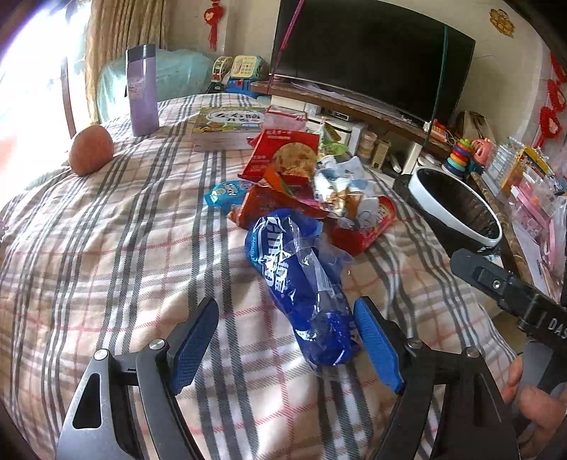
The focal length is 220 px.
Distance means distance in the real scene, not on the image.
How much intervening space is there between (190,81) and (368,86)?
1237 millimetres

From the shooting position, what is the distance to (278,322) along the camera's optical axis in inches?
5.64

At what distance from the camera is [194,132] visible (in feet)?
0.90

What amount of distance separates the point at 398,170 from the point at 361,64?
68.9cm

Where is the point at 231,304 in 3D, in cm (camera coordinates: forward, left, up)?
(14.6, 3.9, -4.3)

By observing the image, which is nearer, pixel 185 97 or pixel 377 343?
pixel 377 343

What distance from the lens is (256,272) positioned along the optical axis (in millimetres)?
164

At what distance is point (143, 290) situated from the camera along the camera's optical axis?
140mm

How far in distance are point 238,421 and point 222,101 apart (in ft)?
2.09

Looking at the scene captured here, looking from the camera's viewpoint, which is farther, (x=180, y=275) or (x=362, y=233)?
(x=362, y=233)

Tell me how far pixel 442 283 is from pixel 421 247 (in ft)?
0.16

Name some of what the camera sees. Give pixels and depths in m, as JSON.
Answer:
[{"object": "orange wrapper", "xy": [273, 202], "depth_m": 0.167}, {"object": "book", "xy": [227, 124], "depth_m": 0.313}, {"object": "plaid blanket", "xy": [106, 265], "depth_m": 0.145}, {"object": "purple flask", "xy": [142, 88], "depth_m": 0.259}, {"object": "bin", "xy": [457, 209], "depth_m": 0.359}, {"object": "red candy pack", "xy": [374, 230], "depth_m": 0.192}]

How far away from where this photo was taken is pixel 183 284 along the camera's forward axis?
14.8 centimetres

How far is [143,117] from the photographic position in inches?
11.92

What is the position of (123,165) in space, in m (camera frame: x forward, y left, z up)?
(0.245, 0.248, 0.117)

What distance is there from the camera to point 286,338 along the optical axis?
5.35 inches

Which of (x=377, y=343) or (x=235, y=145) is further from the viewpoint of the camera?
(x=235, y=145)

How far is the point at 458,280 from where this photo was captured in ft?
0.61
